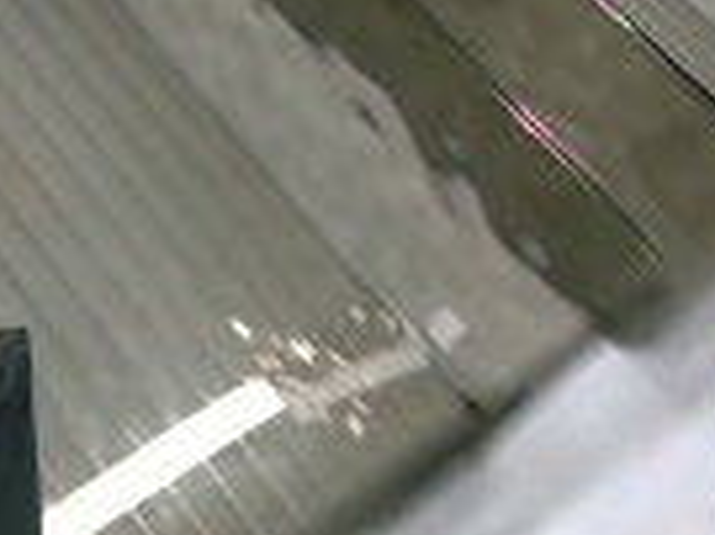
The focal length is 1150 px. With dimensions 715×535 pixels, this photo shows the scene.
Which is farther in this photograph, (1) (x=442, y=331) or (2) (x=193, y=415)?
(1) (x=442, y=331)

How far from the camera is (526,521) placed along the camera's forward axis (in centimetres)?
27.5

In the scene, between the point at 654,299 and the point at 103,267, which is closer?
the point at 103,267

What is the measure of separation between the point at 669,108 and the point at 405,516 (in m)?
0.114

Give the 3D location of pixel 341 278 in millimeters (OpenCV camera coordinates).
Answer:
(-4, 3, 295)

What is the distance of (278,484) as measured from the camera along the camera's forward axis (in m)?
0.256

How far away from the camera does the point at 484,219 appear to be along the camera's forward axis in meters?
0.312

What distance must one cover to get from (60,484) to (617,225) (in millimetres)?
156

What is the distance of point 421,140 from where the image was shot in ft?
1.010

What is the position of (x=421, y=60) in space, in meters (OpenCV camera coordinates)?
(0.016, -0.054, 0.307)

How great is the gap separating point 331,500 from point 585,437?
0.075 meters

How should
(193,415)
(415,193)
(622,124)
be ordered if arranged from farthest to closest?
1. (415,193)
2. (622,124)
3. (193,415)

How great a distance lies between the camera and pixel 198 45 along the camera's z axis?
31.7cm

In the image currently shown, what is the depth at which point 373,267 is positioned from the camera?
30.0 cm

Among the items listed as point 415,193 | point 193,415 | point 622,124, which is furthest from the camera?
point 415,193

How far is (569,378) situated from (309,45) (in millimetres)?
112

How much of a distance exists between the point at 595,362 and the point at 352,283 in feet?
0.232

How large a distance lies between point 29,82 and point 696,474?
0.201m

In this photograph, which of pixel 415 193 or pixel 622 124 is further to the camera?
pixel 415 193

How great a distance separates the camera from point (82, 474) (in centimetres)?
24.0

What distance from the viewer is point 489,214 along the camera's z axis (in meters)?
0.312

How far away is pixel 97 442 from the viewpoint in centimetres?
24.6

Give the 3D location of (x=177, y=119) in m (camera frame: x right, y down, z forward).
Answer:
(-0.048, -0.039, 0.307)
